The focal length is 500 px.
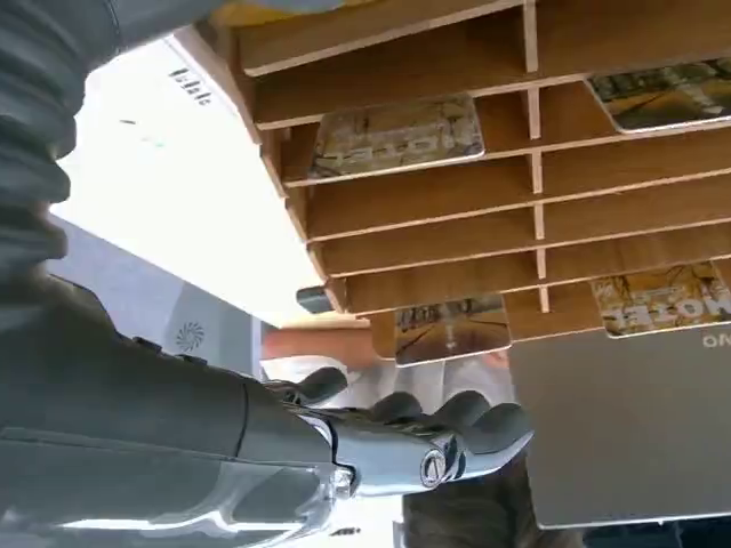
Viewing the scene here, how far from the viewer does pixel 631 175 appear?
18.6 cm

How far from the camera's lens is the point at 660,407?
0.338 m

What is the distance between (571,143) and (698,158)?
0.054 m

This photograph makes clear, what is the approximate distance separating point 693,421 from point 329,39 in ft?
1.124

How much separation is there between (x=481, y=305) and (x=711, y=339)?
23.8 centimetres

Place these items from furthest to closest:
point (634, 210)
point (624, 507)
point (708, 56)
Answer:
point (624, 507) > point (634, 210) > point (708, 56)

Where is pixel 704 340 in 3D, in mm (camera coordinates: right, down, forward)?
(258, 51, 354)

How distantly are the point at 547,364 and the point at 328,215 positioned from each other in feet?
0.809

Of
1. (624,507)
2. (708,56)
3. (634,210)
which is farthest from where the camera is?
(624,507)

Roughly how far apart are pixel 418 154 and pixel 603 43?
0.075 meters

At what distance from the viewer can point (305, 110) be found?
177mm

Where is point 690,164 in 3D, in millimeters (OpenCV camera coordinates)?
(125, -42, 181)

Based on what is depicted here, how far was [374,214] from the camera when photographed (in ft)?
0.712

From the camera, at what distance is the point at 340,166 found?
151mm

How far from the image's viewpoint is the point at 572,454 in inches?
13.29

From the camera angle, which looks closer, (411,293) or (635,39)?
(635,39)

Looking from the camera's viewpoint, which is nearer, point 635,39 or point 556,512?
point 635,39

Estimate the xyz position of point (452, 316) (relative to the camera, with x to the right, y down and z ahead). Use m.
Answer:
(0.043, 0.021, 0.239)

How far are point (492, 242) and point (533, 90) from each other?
0.240 feet

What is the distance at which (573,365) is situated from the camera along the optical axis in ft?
1.224

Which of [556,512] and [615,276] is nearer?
[615,276]

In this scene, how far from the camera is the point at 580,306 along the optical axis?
0.799 ft

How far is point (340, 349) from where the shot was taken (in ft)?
2.147
